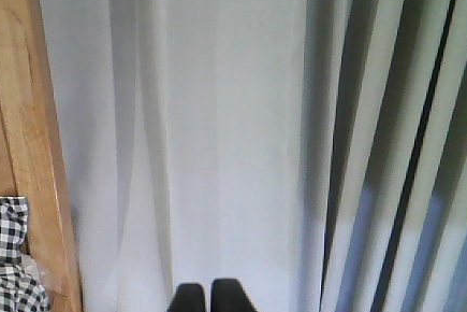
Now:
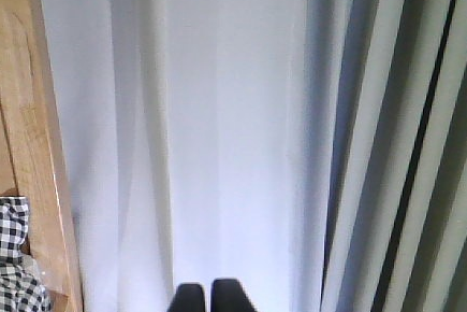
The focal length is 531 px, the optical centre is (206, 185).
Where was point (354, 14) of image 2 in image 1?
[354, 13]
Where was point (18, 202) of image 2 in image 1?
[17, 202]
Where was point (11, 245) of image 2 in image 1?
[10, 245]
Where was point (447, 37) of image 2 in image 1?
[446, 36]
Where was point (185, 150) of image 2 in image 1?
[184, 149]
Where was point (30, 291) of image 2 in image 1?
[29, 291]
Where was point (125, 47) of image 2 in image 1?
[124, 47]
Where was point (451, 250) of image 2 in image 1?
[451, 249]
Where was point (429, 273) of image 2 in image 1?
[429, 273]
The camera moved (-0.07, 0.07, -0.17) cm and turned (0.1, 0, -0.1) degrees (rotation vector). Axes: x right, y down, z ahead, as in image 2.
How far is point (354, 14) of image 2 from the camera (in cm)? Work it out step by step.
Match in image 1: (354, 13)
Lens distortion: small
Corrected for the turn = (354, 13) rotated by (-0.1, 0, 0.1) degrees = (354, 14)
Disparity in x = 354 - 354 = 0 px, too small to triangulate
Depth: about 93.5 cm
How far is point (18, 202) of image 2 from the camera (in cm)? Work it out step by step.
Match in image 1: (17, 202)
Lens distortion: small
Corrected for the turn = (17, 202) rotated by (-0.1, 0, 0.1) degrees = (17, 203)
Disparity in x = 17 - 18 = -1 px, too small to triangulate
Depth: about 83.0 cm
